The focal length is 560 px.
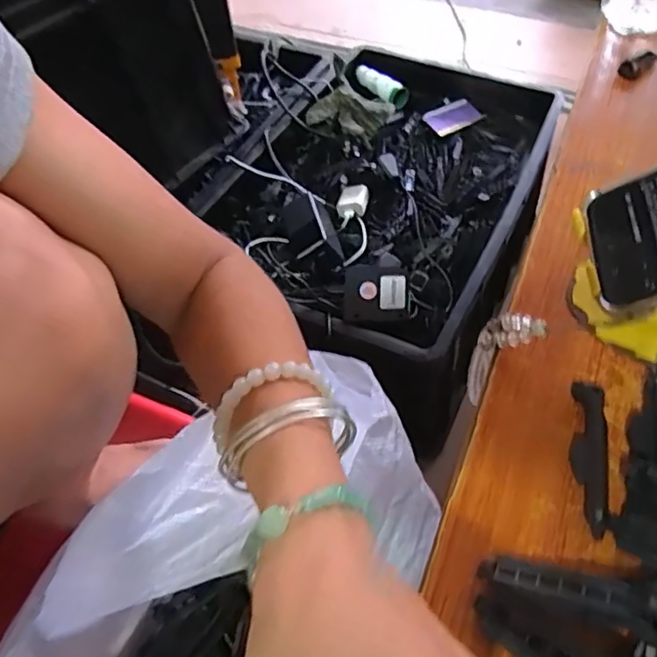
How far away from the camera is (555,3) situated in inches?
67.51

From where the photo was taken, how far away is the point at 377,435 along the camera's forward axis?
0.38 m

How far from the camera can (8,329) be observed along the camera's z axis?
0.20 metres

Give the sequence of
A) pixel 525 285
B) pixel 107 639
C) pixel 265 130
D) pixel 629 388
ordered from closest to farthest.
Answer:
1. pixel 629 388
2. pixel 525 285
3. pixel 107 639
4. pixel 265 130

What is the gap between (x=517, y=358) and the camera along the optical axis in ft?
0.99

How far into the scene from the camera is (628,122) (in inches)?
20.47

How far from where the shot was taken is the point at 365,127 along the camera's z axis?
36.67 inches

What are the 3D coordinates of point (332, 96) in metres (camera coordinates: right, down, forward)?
(0.013, -0.396, 0.944)

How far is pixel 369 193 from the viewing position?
2.881 ft

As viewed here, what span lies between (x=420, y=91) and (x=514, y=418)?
925mm

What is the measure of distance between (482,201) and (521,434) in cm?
62.4

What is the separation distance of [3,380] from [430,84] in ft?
3.24

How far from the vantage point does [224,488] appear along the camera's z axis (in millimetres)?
422

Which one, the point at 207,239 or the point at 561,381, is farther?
the point at 207,239

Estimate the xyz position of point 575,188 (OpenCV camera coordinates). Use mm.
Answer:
(176, -100, 365)

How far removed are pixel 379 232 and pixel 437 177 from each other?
15.0 cm

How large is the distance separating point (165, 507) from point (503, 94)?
861 millimetres

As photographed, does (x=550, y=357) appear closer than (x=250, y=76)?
Yes

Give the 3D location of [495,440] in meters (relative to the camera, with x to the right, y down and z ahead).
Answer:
(0.087, 0.058, 0.280)

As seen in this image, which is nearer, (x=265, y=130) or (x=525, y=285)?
(x=525, y=285)

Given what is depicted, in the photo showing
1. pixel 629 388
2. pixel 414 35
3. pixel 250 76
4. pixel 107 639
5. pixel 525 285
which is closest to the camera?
pixel 629 388

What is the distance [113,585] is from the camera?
15.88 inches

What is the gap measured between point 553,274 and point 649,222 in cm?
7.8
